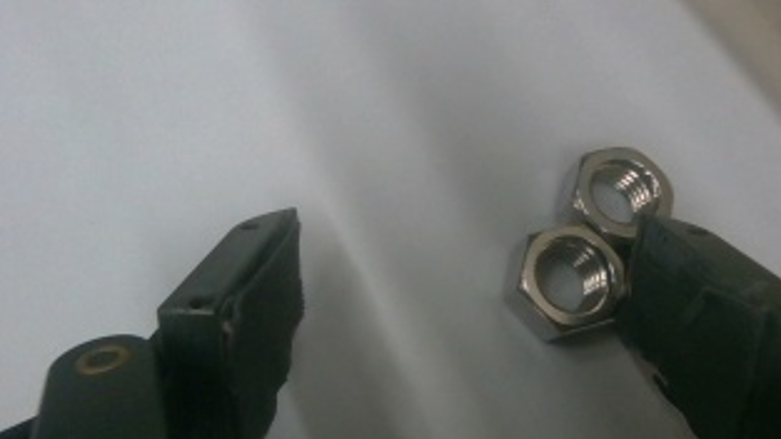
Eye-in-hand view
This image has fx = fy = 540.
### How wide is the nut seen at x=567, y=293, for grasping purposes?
0.022m

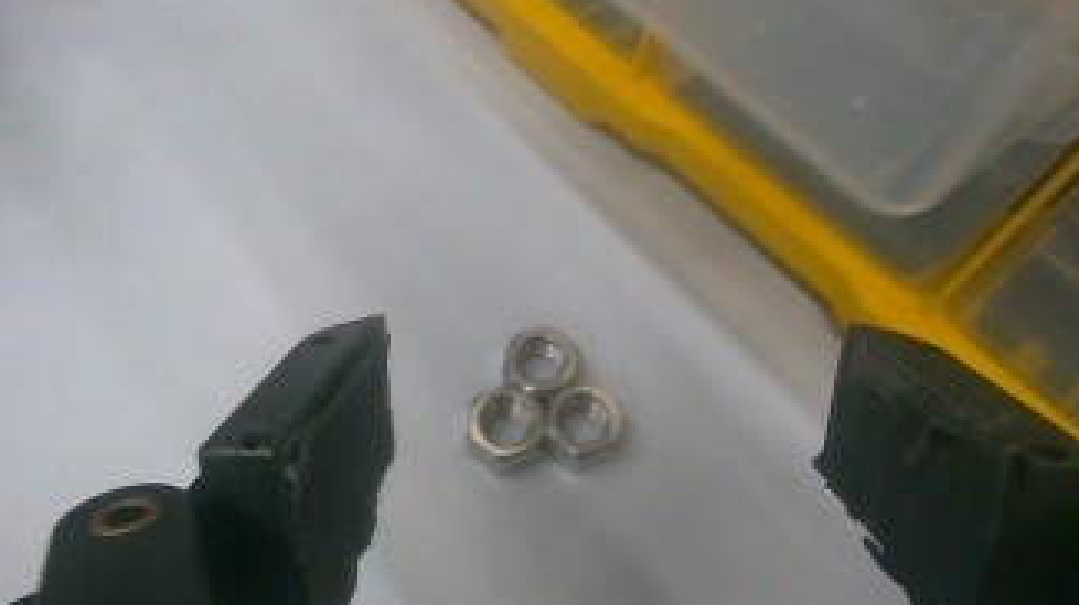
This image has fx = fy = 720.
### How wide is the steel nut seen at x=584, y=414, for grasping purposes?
0.020m

